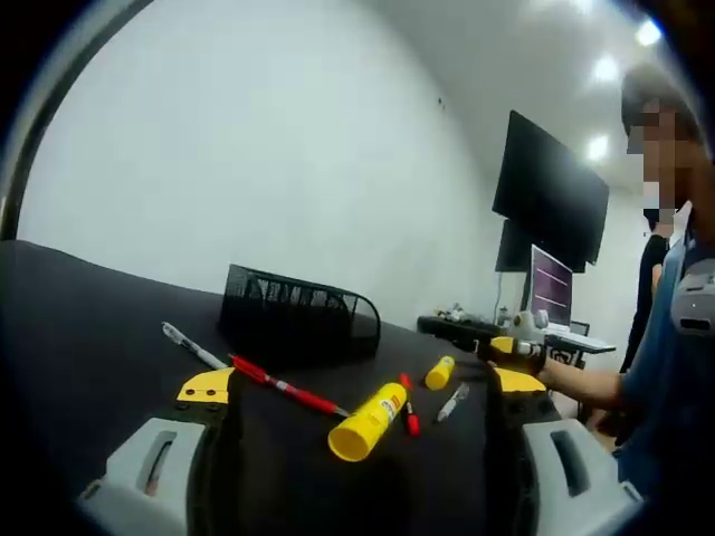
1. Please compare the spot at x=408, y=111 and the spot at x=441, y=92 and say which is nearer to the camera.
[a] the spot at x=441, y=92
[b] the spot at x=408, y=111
b
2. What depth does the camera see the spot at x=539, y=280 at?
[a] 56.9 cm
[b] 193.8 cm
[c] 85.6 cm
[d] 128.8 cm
a
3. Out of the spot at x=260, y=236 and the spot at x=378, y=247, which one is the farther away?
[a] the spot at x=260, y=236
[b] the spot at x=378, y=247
b
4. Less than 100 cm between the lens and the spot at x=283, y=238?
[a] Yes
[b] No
a
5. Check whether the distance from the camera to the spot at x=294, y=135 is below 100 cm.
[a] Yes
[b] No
a
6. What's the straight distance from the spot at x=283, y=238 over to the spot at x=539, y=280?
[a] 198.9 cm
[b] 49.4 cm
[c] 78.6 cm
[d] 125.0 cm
c
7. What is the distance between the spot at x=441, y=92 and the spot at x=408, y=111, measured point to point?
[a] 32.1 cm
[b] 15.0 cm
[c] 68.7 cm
c
